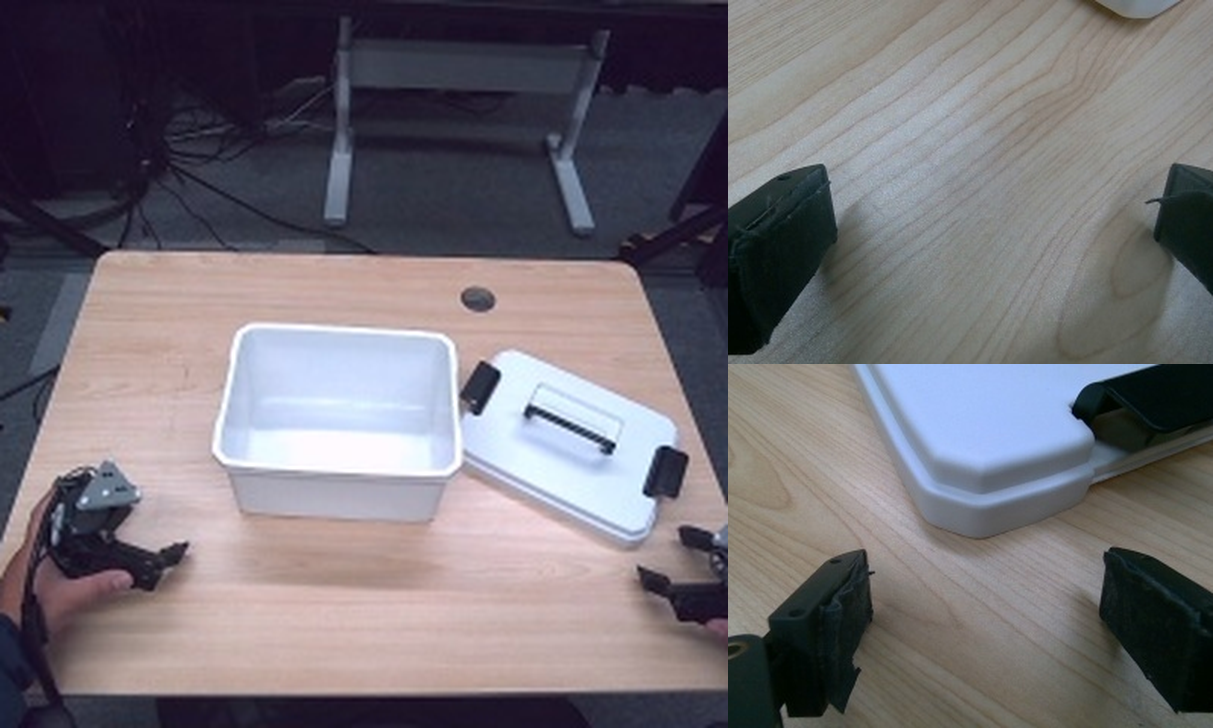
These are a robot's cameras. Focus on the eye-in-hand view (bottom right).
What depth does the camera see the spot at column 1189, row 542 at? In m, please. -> The camera is 0.128 meters from the spot at column 1189, row 542.
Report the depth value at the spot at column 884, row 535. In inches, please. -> Maybe 4.8 inches.
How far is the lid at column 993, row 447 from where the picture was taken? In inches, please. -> Roughly 4.1 inches from the viewpoint.
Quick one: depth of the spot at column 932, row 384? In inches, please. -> About 4.7 inches from the camera.
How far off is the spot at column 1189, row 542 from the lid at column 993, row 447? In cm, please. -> ~8.5 centimeters
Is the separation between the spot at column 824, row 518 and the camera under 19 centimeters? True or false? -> True
